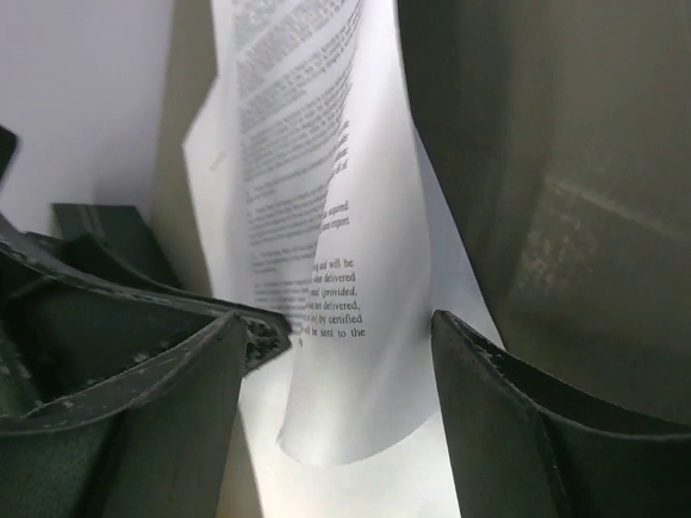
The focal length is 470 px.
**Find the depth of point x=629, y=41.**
Around 115 mm.

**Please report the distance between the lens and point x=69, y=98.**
Around 436 mm.

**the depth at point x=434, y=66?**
Around 166 mm.

